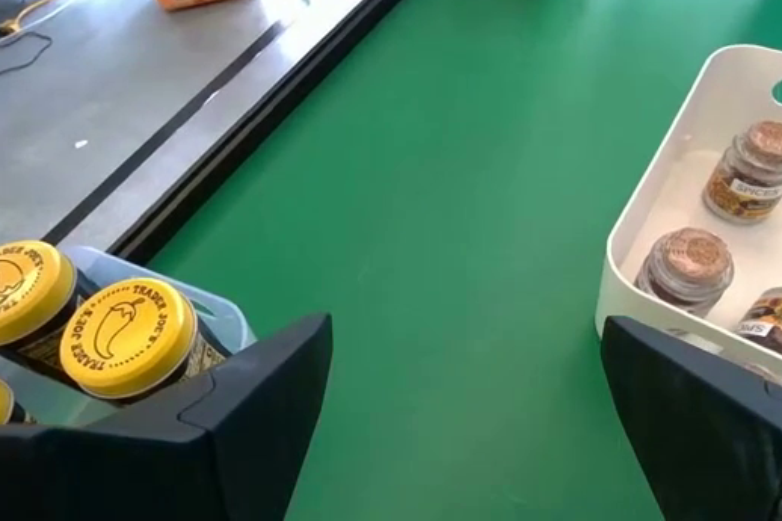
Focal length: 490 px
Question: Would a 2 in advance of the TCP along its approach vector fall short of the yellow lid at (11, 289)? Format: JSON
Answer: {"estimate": true}

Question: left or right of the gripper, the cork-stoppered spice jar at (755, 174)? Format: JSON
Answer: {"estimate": "right"}

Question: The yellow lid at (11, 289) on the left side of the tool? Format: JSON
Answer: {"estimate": true}

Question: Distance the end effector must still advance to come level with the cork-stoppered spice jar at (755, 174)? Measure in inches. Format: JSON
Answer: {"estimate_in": 7}

